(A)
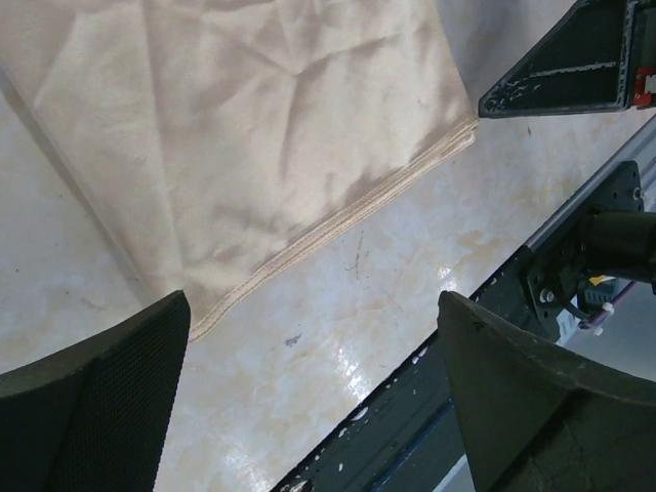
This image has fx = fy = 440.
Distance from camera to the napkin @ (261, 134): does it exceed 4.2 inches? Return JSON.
{"result": true}
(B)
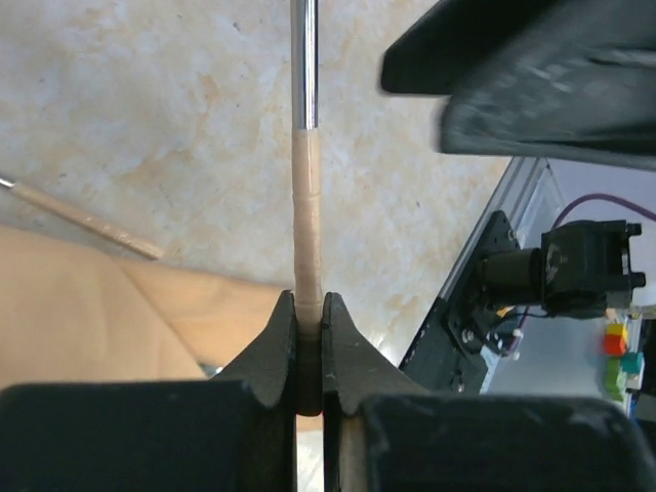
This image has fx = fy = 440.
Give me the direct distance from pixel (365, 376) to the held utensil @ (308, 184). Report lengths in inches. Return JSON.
{"result_in": 1.8}
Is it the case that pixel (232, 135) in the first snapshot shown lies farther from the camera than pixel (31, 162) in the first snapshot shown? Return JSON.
{"result": true}
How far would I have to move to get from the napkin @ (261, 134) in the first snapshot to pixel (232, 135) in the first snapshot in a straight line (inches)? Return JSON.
{"result_in": 0.7}
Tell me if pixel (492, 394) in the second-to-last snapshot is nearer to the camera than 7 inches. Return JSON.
{"result": true}
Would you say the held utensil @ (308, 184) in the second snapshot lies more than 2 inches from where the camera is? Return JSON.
{"result": true}
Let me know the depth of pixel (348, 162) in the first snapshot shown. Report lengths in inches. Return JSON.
{"result_in": 10.9}
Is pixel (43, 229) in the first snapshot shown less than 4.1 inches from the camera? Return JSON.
{"result": false}
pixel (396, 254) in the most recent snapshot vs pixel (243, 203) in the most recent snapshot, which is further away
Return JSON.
{"result": "pixel (396, 254) in the most recent snapshot"}
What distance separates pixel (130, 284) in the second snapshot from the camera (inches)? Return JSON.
{"result_in": 8.5}
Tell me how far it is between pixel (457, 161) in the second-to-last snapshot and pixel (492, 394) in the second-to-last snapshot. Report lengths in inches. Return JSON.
{"result_in": 10.0}
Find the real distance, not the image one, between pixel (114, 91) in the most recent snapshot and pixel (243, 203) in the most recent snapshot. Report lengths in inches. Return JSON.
{"result_in": 4.0}
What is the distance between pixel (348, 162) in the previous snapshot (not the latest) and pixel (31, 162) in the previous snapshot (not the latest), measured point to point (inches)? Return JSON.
{"result_in": 6.6}
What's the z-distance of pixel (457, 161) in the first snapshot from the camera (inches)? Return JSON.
{"result_in": 13.0}
